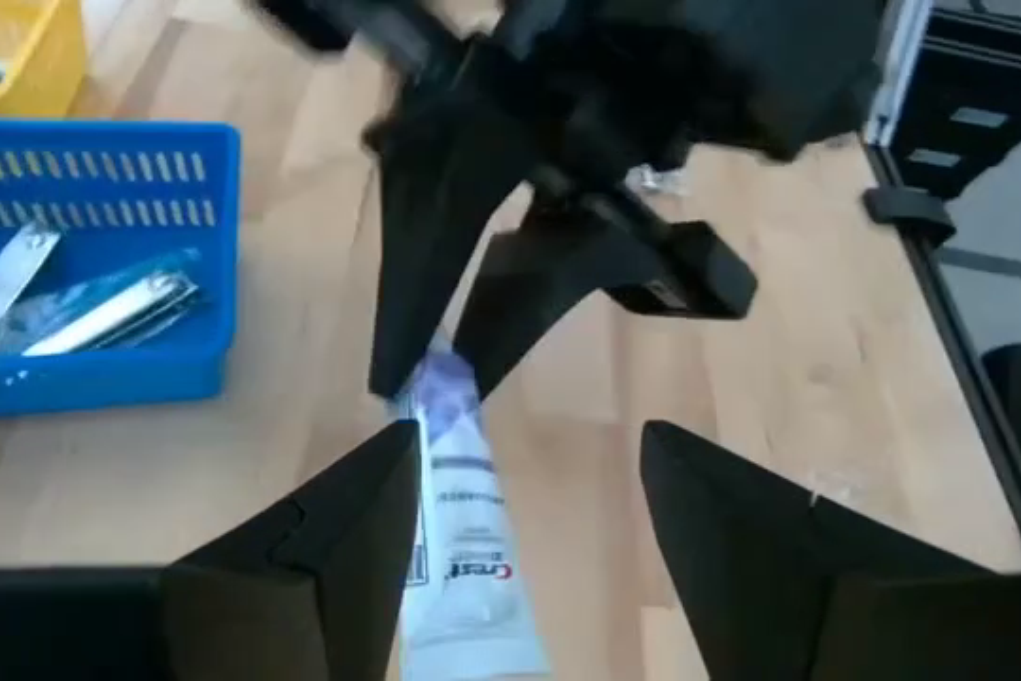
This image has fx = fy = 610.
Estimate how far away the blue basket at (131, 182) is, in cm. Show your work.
Real size ≈ 11.4 cm
Edge pixels: (54, 122), (54, 409)
Apparent size = 409 - 122 = 287 px
Distance = focal length * real size / apparent size = 610 * 11.4 / 287 = 24.2 cm
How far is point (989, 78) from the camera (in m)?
0.495
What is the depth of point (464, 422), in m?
0.154
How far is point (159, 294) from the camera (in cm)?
25.7
